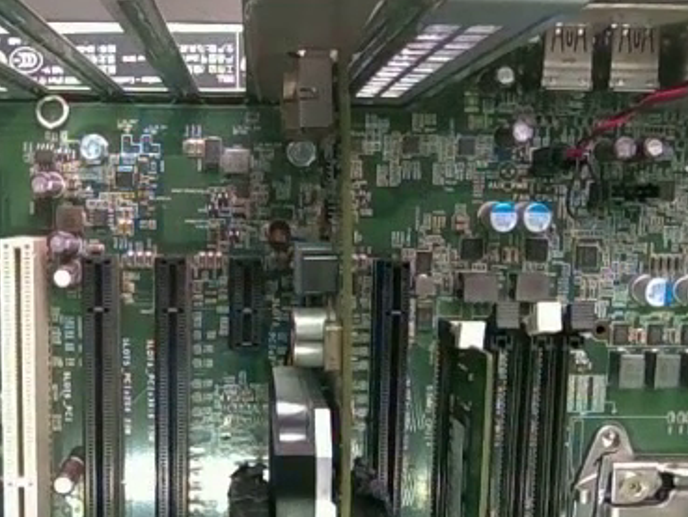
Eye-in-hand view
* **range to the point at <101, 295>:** 201 millimeters
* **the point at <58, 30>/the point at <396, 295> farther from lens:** the point at <396, 295>
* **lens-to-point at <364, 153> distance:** 210 millimeters
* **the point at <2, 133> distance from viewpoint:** 196 millimeters
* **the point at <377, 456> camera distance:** 214 millimeters
